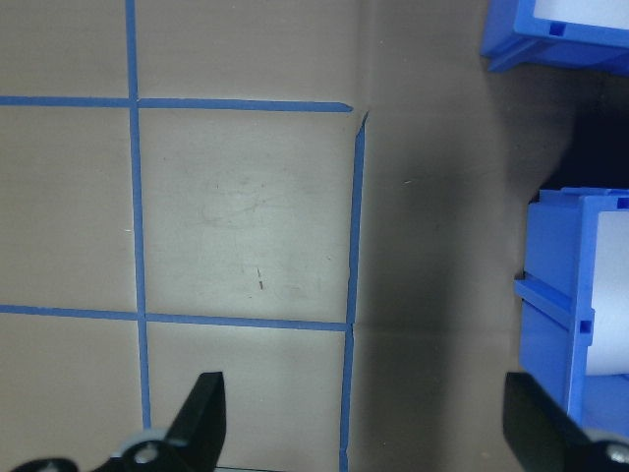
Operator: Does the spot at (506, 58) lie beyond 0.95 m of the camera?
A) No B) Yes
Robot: A)
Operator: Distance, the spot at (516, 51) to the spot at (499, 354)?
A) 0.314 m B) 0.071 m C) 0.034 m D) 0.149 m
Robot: A)
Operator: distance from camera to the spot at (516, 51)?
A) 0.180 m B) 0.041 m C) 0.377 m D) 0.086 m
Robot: C)
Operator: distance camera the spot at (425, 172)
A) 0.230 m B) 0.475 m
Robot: B)
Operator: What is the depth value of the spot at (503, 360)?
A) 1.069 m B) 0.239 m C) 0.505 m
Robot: C)
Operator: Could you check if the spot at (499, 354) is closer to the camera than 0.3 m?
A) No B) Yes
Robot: A)
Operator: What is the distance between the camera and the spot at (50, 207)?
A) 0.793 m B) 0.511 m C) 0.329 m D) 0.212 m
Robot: B)
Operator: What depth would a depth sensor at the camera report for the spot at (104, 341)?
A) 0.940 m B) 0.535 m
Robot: B)
